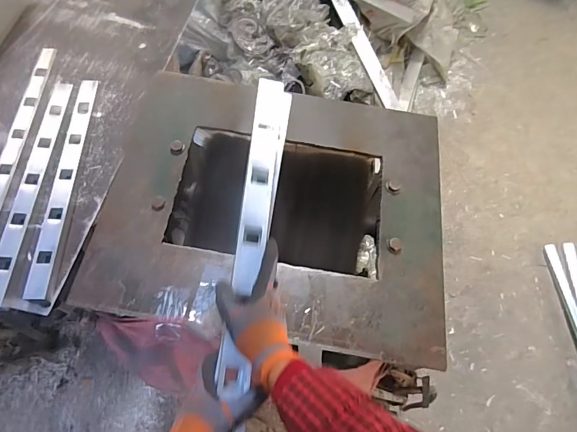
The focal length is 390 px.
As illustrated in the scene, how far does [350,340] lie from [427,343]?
4.70 inches

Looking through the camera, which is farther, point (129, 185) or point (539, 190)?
point (539, 190)

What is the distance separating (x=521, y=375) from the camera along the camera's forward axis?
1.319 meters

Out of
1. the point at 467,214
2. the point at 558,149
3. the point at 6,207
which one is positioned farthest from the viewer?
the point at 558,149

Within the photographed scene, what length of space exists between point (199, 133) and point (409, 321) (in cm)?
50.0

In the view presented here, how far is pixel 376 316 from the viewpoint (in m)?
0.629

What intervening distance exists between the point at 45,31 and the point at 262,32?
726 millimetres

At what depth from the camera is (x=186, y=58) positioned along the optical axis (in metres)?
1.484

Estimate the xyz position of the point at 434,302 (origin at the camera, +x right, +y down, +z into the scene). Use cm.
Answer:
(23.4, 14.0, 64.0)

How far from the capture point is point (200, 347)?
0.601 m

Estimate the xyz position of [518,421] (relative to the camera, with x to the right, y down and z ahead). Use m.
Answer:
(0.730, 0.656, 1.279)

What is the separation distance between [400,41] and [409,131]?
1170mm

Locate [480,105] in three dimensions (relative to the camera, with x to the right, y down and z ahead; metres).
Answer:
(0.858, -0.493, 1.786)

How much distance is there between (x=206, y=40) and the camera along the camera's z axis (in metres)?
1.462

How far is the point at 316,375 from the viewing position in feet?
1.363

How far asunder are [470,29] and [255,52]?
116.7 centimetres

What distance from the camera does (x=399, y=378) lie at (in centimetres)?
70.7

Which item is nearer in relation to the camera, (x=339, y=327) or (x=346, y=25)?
(x=339, y=327)

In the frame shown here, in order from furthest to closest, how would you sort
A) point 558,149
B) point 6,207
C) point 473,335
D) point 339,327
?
point 558,149, point 473,335, point 6,207, point 339,327

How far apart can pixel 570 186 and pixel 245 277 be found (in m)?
1.632

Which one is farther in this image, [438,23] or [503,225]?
[438,23]

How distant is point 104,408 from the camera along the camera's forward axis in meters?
1.154

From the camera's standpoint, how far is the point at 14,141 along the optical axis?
32.51 inches
